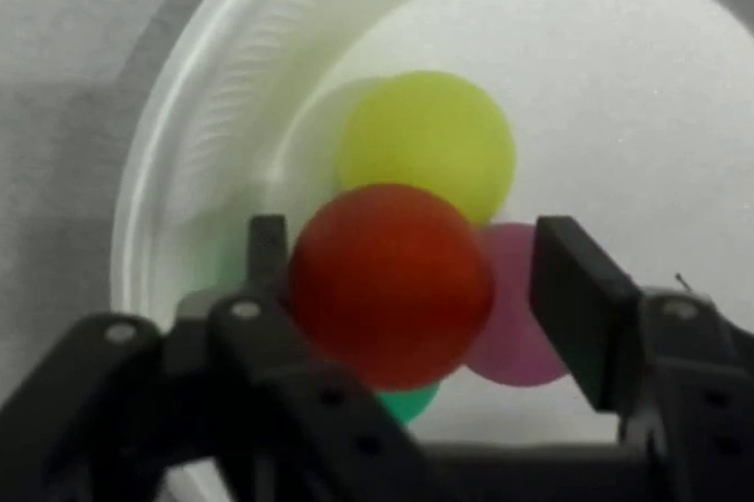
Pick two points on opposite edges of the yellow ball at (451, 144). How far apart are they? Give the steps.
True size ≈ 4.2 cm
Endpoints: (345, 118), (515, 160)
Size in pixels = √((515 − 345)² + (160 − 118)²) = 175 px
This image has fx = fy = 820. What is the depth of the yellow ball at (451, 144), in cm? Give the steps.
Distance from the camera = focal length × true size / size in pixels = 820 × 4.2 / 175 = 19.7 cm
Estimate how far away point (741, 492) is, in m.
0.079
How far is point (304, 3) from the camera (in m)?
0.178
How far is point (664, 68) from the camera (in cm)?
21.0
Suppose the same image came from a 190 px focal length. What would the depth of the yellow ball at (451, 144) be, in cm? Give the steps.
Distance from the camera = focal length × true size / size in pixels = 190 × 4.2 / 175 = 4.6 cm
